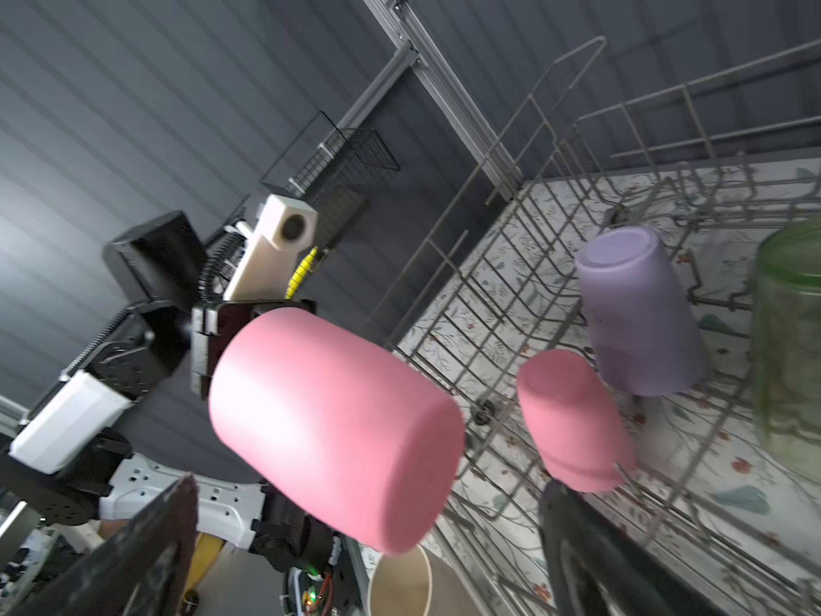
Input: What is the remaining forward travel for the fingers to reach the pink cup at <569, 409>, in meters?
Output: 0.144 m
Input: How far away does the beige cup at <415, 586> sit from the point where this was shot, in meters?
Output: 0.363 m
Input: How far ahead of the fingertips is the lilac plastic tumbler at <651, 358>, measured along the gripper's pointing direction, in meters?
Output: 0.179 m
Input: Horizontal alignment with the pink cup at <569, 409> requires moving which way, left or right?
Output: Right
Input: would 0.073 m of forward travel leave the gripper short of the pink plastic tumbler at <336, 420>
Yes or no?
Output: No
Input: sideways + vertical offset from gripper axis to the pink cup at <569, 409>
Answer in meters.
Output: Right 0.153 m, then down 0.101 m
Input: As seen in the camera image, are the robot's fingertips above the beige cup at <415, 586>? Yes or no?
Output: Yes
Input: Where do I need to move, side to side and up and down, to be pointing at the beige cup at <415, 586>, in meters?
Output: Right 0.045 m, then down 0.325 m
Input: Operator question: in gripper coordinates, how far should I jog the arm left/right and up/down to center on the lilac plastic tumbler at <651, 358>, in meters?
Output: Right 0.234 m, then down 0.081 m
